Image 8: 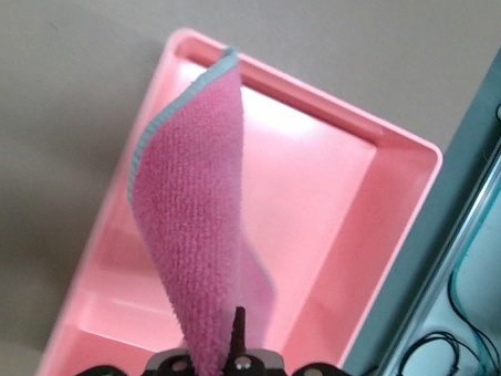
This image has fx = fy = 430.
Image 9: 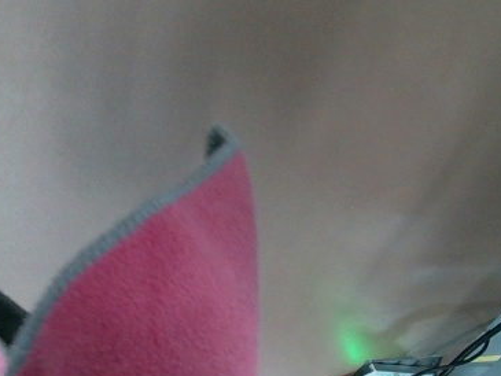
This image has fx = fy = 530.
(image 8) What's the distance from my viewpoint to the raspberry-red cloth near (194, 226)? 0.130 m
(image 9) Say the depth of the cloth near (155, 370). 0.163 m
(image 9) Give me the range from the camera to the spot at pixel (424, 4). 0.438 m
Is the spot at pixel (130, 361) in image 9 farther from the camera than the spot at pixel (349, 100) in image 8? no
